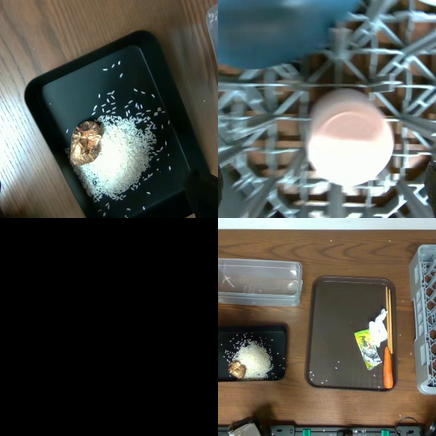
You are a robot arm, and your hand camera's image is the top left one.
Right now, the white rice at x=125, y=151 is 21.7 cm from the gripper tips.
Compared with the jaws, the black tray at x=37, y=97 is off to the left.
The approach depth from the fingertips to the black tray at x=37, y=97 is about 18.6 cm.
